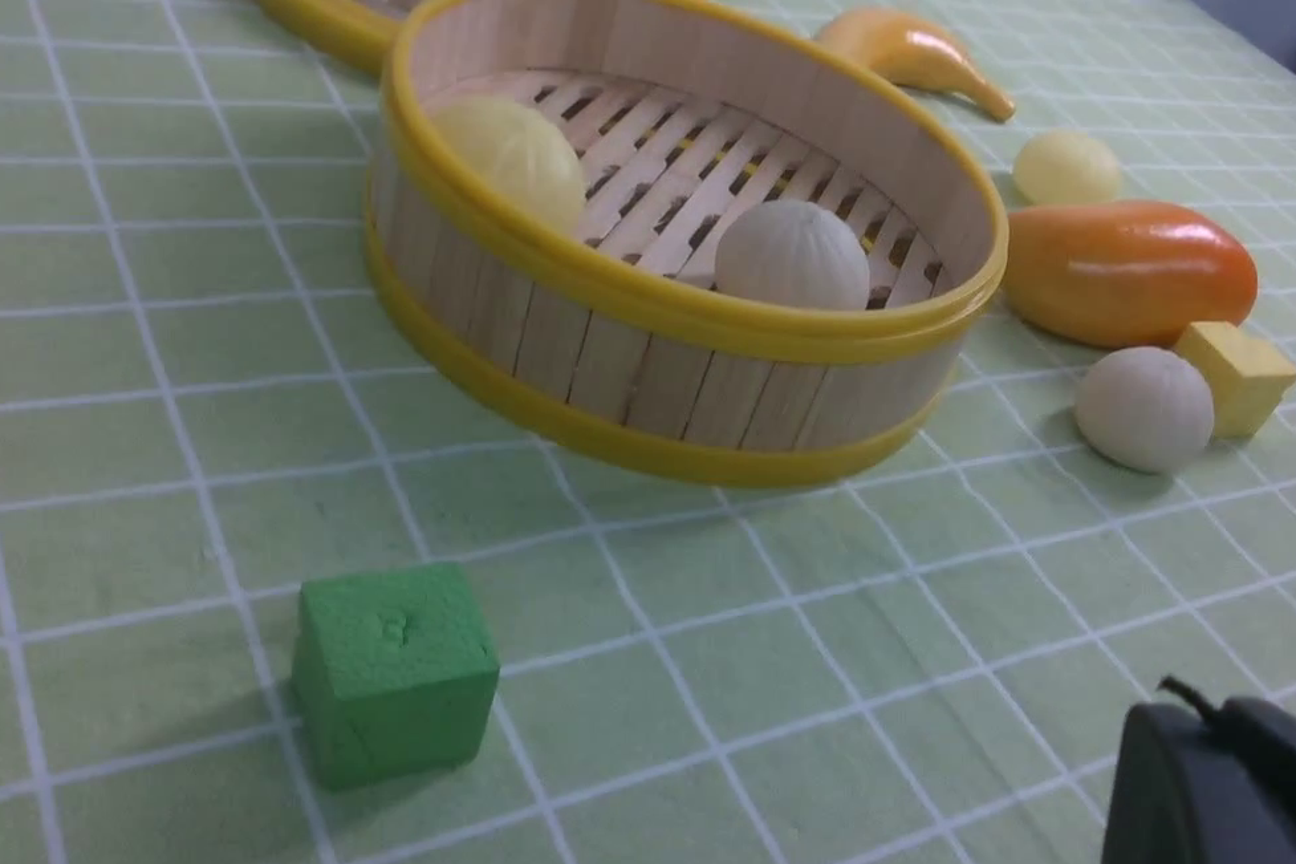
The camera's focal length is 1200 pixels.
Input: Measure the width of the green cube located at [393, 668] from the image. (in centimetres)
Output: 4.5 centimetres.
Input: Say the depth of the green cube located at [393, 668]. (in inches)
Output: 9.9 inches.
